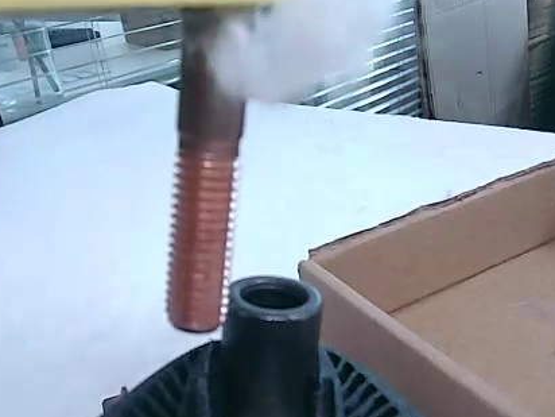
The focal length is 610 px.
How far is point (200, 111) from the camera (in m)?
0.081
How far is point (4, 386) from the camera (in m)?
0.247
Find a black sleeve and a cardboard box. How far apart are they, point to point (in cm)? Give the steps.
Black sleeve: pixel (271, 365), depth ≈ 11.4 cm
Cardboard box: pixel (484, 255), depth ≈ 27.0 cm
Difference in the image plane ≈ 9.2 cm
Depth difference = 27.0 - 11.4 = 15.6 cm
Straight-line distance = √(difference in the image plane² + depth difference²) = √(9.2² + 15.6²) = 18.1 cm
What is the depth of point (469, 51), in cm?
133.1
